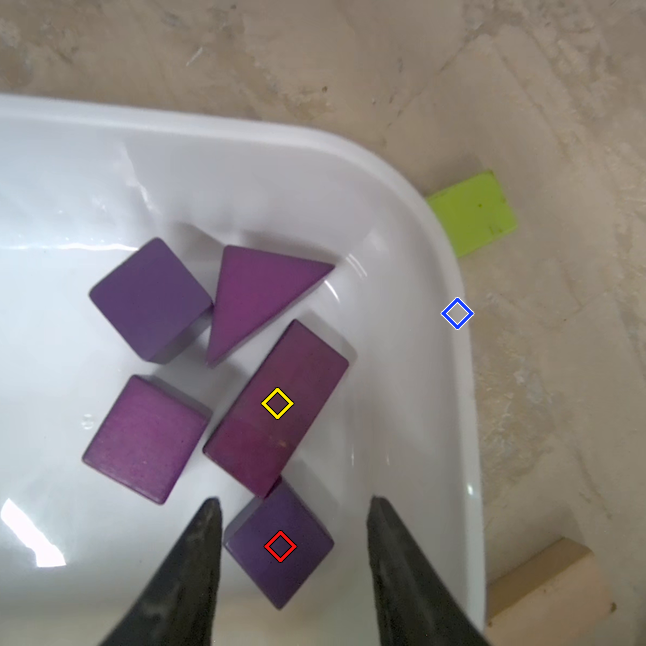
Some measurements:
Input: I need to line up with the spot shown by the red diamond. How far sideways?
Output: Just about 0.007 m left.
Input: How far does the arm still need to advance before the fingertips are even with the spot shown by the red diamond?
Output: 0.023 m ahead.
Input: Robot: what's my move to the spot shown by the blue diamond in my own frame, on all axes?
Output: Go 0.045 m right, 0.043 m up and 0.032 m forward.
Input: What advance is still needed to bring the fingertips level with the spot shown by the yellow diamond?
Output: Looks like 0.051 m.
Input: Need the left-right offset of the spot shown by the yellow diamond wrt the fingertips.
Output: That's 0.009 m left.
